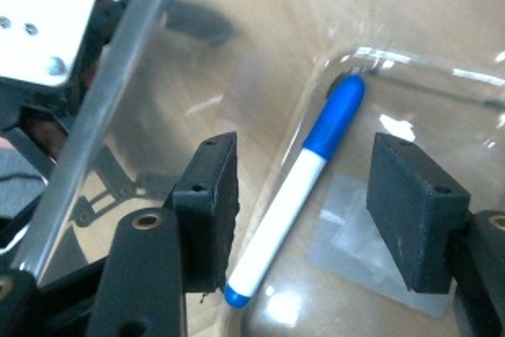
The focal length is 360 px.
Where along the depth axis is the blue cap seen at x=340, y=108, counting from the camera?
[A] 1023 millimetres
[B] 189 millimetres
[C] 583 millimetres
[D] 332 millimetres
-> [B]
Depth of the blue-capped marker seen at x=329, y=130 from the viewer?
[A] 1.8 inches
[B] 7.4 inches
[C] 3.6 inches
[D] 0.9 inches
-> [B]
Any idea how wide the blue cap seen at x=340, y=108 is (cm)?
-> 1.6 centimetres
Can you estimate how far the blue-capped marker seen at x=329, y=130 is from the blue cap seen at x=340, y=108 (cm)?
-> 1.3 centimetres
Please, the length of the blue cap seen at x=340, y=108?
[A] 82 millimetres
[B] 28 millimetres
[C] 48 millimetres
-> [C]
